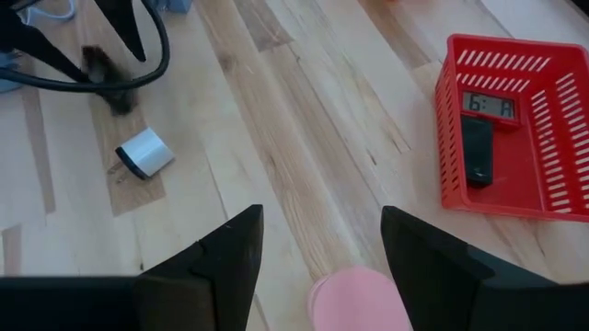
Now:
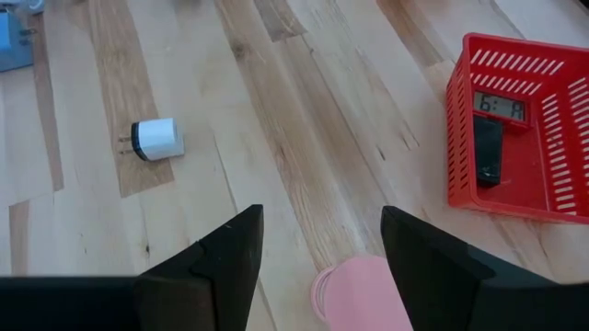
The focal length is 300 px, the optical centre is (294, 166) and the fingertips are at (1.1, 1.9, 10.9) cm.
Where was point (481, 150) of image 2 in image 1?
[471, 150]
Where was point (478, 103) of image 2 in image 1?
[467, 103]
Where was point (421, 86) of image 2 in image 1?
[410, 88]
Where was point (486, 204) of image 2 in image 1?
[479, 206]
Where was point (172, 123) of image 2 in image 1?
[161, 140]
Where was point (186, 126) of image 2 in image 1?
[176, 142]
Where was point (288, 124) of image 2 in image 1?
[277, 133]
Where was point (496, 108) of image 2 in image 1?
[485, 107]
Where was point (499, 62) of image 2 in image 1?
[485, 61]
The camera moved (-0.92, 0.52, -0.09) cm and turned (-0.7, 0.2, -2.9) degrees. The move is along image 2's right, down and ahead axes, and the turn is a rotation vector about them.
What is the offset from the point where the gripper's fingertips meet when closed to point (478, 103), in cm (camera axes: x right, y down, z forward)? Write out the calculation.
Same point in image 1: (467, 103)
Lens distortion: small
Corrected for the turn = (467, 103) rotated by (0.7, -0.2, 2.9) degrees = (469, 108)
Shift in x = 469 - 478 = -9 px, too small to triangulate
Depth ≈ 27.8 cm
Right of the camera ≈ 17.2 cm
Down from the camera ≈ -5.9 cm
From the fingertips = (right, down, depth) - fingertips = (17.2, -5.9, 27.8) - (1.1, 1.9, 10.9) = (16.1, -7.8, 16.9) cm
Would closing now pinch that exact spot? no
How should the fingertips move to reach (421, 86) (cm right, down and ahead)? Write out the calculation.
Same point in image 1: (410, 88)
Lens distortion: small
Corrected for the turn = (410, 88) rotated by (0.7, -0.2, 2.9) degrees = (413, 90)
Shift in x = 413 - 421 = -8 px, too small to triangulate
Depth ≈ 30.0 cm
Right of the camera = (x - centre x) × depth / focal length = (421 - 294) × 30.0 / 300 = 12.7 cm
Down from the camera = (y - centre y) × depth / focal length = (86 - 166) × 30.0 / 300 = -8.0 cm
From the fingertips = (right, down, depth) - fingertips = (12.7, -8.0, 30.0) - (1.1, 1.9, 10.9) = (11.6, -9.9, 19.1) cm
Would closing now pinch that exact spot? no
